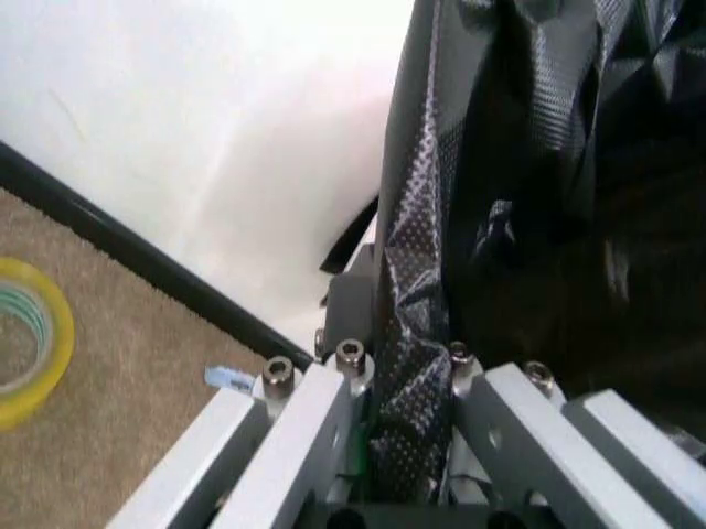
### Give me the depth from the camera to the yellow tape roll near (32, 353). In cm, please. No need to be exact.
37 cm or so.

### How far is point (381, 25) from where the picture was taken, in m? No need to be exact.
0.29 m from the camera.

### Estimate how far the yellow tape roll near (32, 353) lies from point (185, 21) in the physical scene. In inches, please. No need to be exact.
It comes to 12 in.

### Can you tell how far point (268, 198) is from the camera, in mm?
Its depth is about 396 mm.

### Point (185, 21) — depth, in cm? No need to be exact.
29 cm, roughly.

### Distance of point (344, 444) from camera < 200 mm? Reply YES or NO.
YES

